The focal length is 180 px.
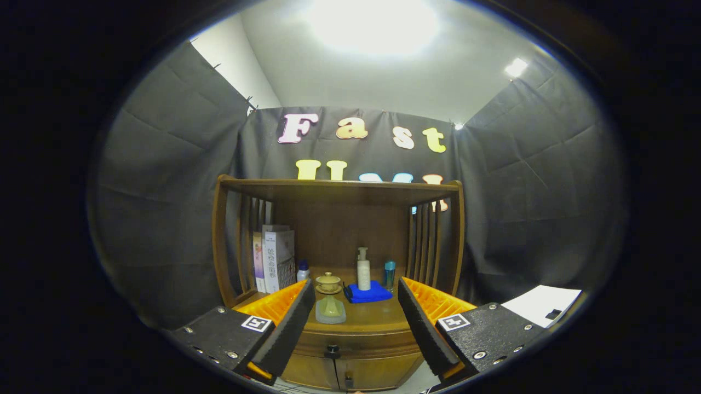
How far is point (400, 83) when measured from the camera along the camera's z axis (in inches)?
73.52

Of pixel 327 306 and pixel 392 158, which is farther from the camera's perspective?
pixel 392 158

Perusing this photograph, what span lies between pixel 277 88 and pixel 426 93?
2241mm

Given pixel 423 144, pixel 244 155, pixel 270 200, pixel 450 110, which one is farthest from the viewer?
pixel 450 110

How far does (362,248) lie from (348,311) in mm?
242

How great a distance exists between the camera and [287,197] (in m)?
0.52

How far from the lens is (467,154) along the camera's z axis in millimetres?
1108

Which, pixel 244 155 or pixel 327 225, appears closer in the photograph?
pixel 327 225

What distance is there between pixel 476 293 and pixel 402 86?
2.78m

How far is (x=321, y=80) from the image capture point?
6.349 feet

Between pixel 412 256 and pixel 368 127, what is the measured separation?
1.08 metres

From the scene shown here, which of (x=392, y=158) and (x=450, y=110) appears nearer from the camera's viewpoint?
(x=392, y=158)

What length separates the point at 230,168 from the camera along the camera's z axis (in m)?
0.97

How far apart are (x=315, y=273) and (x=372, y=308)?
0.28 meters

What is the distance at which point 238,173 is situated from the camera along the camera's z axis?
1.01 meters

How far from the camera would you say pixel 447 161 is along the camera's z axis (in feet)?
3.92

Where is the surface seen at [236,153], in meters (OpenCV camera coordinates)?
(-0.838, -0.414, 1.030)

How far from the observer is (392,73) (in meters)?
1.70

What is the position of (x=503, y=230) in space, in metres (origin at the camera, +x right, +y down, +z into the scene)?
(0.847, 0.173, 0.745)

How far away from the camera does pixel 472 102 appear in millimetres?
1765

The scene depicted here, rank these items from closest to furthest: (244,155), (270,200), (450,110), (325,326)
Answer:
(325,326), (270,200), (244,155), (450,110)

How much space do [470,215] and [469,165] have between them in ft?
1.38

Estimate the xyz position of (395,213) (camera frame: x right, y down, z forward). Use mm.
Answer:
(157, 42, 680)
